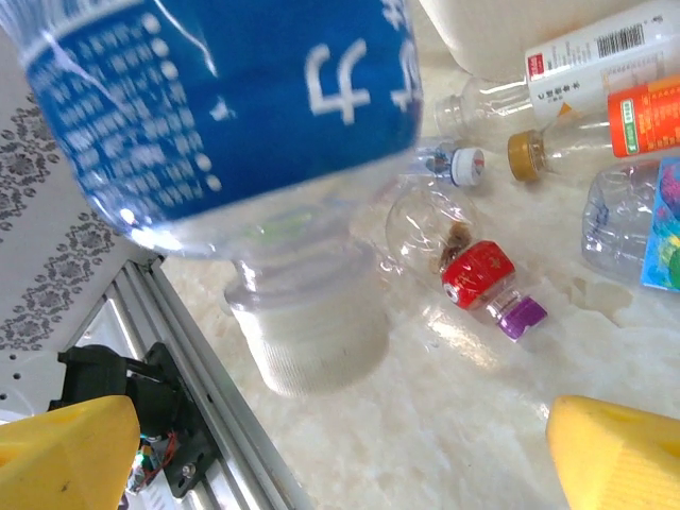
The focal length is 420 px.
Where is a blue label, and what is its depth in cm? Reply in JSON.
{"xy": [662, 257], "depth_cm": 24.8}
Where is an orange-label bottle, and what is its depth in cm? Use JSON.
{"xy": [645, 111], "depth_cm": 27.3}
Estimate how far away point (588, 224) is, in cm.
27.6
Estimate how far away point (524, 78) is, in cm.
33.0
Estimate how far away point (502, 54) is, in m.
0.38
